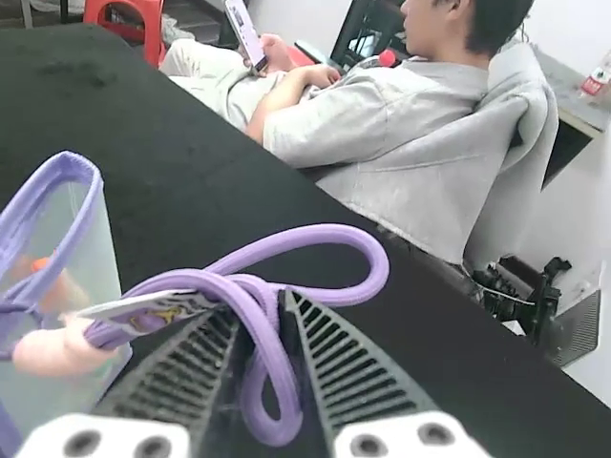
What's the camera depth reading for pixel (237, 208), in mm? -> 552
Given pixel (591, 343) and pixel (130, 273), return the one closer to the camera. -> pixel (130, 273)
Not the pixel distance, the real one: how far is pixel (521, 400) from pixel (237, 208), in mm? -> 397
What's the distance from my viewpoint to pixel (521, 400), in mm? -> 483
